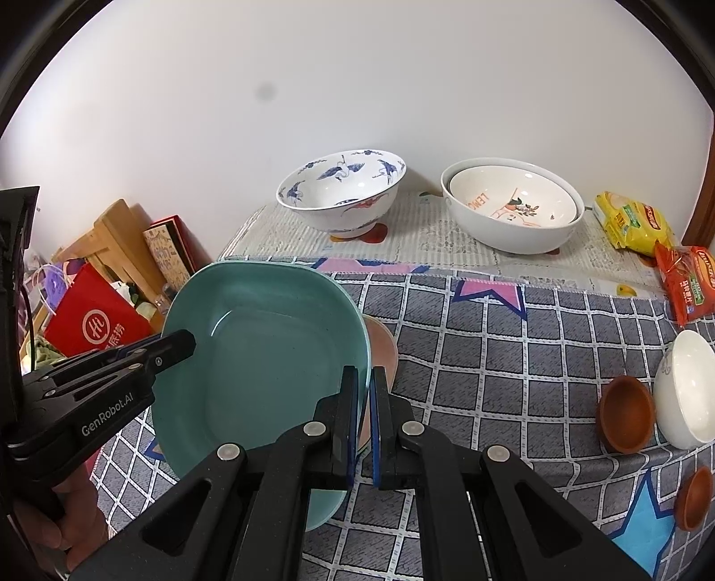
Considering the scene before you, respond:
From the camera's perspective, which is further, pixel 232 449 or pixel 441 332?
pixel 441 332

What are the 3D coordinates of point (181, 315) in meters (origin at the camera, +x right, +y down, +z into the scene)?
(-0.122, 0.008, 0.156)

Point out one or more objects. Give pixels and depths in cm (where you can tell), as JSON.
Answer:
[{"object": "small white bowl", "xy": [688, 389]}, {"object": "pink plate", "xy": [384, 353], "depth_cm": 22.2}]

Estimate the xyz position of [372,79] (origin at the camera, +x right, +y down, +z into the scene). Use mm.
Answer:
(14, -330, 303)

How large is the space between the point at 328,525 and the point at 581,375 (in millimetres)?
255

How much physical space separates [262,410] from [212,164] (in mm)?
538

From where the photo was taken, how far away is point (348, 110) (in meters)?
0.35

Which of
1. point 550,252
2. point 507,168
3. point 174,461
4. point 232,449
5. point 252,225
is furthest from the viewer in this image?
point 252,225

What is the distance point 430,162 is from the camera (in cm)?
39.4

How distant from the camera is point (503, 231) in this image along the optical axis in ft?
0.84

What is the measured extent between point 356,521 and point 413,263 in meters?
0.27

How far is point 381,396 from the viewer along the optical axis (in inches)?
3.77

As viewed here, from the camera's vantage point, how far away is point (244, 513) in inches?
2.15

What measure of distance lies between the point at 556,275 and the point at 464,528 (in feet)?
1.02

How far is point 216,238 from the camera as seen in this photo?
2.045ft

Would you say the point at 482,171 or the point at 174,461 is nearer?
the point at 174,461

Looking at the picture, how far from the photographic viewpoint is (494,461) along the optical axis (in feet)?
0.20

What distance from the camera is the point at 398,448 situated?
0.07 metres
